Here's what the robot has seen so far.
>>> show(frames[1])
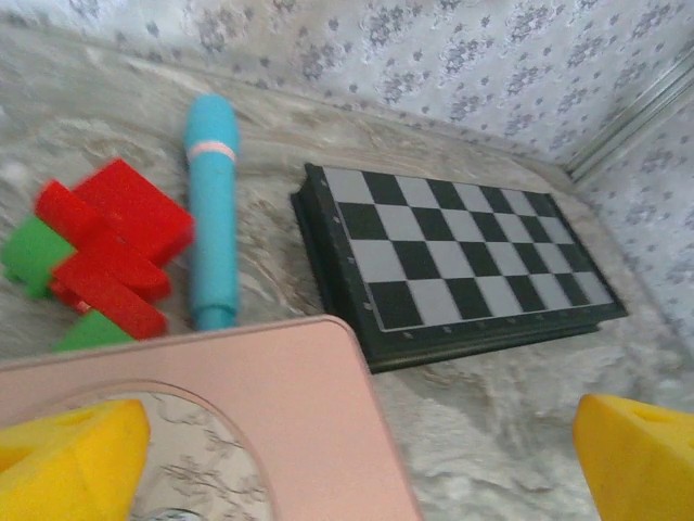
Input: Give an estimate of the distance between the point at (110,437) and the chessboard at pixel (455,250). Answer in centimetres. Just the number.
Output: 34.9
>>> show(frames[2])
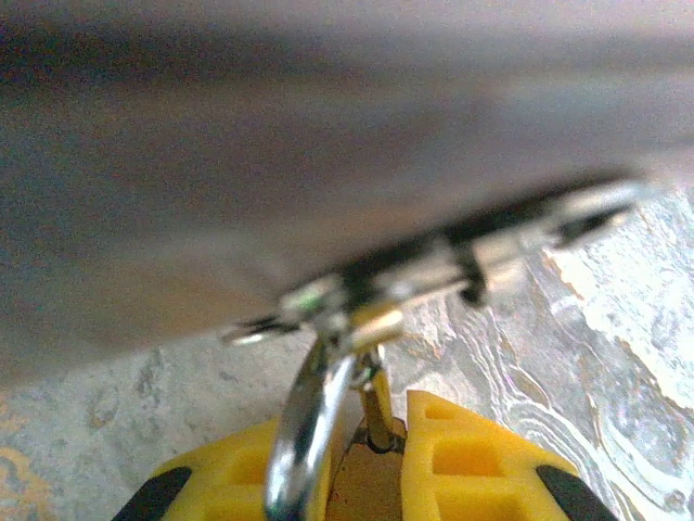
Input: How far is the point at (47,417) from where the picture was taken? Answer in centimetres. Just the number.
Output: 7.7
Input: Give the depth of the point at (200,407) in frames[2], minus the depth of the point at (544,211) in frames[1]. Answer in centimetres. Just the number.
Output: -43.7
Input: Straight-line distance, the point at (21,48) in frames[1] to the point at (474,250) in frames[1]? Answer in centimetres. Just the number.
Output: 43.3
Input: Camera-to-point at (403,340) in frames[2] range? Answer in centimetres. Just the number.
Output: 10.8
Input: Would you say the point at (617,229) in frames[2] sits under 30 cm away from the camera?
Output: yes
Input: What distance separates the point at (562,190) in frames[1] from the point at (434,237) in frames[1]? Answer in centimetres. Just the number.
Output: 40.6
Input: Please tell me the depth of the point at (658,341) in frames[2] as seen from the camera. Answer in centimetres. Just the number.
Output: 14.4
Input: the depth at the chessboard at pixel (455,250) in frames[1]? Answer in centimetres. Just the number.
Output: 39.6
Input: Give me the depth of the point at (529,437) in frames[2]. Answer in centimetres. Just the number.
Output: 11.6
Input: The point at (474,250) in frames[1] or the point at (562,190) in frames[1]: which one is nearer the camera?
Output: point at (474,250) in frames[1]
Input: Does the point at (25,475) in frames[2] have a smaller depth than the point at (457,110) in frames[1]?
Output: yes
